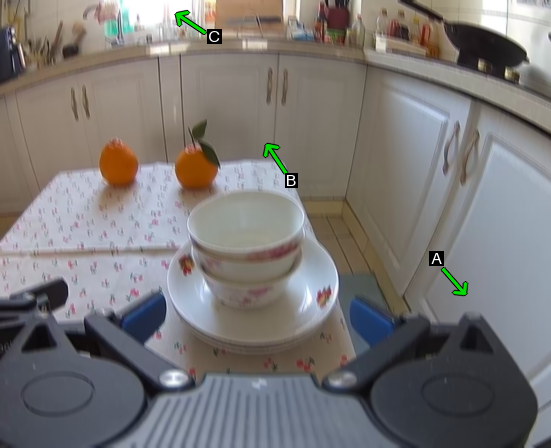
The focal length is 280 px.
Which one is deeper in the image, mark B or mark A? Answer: Mark B is deeper.
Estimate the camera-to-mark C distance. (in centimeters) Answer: It's roughly 113.8 cm from the lens.
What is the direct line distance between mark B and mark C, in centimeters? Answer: 90.4 cm or so.
